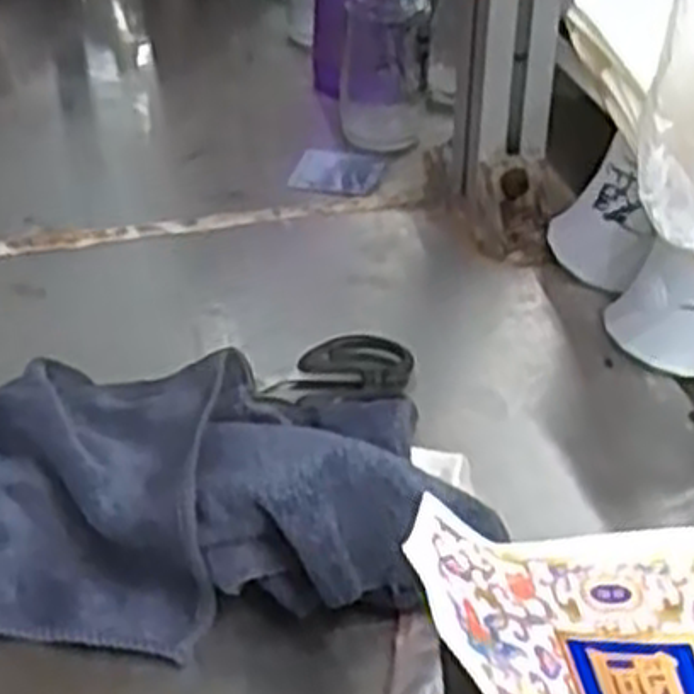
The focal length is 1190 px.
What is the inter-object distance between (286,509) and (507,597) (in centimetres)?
9.2

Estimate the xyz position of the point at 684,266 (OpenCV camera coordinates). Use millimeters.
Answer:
(159, -38, 561)

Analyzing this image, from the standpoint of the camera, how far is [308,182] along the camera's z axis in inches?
27.72

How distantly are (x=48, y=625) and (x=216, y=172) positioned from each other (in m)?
0.345

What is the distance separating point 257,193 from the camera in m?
0.699

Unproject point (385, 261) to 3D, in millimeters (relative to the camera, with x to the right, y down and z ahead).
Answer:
(21, -48, 653)

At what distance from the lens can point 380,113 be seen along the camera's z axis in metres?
0.767

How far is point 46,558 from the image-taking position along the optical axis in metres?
0.449

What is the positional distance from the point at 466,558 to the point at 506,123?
350mm

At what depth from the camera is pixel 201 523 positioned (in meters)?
0.430

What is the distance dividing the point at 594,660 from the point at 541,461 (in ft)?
0.604

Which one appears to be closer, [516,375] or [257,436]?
[257,436]

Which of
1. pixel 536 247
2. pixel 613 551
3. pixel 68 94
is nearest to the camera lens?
pixel 613 551

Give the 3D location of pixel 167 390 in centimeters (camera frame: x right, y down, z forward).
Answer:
(-7.4, 1.8, 49.0)

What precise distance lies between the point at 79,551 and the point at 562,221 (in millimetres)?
324

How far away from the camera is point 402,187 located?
0.706 meters

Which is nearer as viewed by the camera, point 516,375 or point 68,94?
point 516,375

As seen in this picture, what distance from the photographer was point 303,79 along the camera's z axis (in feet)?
2.741

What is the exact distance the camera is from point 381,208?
0.687 meters

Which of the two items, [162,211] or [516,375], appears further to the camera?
[162,211]

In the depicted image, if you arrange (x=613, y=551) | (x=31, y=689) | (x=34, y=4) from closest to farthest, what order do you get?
(x=613, y=551) < (x=31, y=689) < (x=34, y=4)

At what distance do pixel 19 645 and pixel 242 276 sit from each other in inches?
10.85

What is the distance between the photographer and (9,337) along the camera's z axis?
65.5 centimetres
